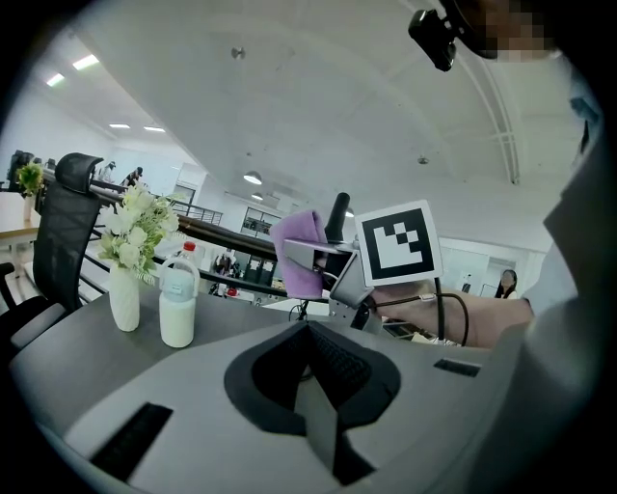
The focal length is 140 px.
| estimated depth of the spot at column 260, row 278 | 730 centimetres |
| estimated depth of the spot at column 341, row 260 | 15 centimetres |
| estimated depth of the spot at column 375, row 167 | 321 centimetres |
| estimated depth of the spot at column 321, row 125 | 251 centimetres |
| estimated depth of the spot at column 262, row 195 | 613 centimetres |
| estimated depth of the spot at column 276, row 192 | 598 centimetres |
